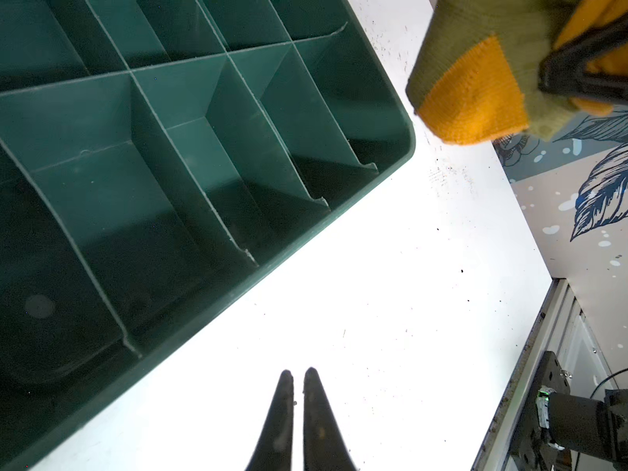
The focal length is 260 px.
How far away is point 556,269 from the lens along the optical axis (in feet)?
1.96

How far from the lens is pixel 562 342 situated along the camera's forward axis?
510mm

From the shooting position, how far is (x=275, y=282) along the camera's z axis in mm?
224

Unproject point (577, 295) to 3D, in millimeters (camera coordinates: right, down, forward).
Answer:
(548, 116, 594)

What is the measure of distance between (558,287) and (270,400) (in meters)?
0.65

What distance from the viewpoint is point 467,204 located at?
438 millimetres

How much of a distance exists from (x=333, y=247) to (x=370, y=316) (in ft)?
0.25

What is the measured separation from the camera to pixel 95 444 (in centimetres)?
14.3

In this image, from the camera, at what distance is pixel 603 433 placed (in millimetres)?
346

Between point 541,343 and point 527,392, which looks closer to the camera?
point 527,392

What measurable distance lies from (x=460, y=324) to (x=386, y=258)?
0.477 feet

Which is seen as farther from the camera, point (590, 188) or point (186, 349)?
point (590, 188)

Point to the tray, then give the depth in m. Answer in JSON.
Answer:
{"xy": [85, 183], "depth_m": 0.160}

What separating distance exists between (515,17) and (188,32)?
196 millimetres

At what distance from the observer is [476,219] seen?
17.44 inches

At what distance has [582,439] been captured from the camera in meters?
0.36

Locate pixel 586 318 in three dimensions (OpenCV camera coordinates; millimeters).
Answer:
(573, 163, 602)

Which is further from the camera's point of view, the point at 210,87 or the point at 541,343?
the point at 541,343
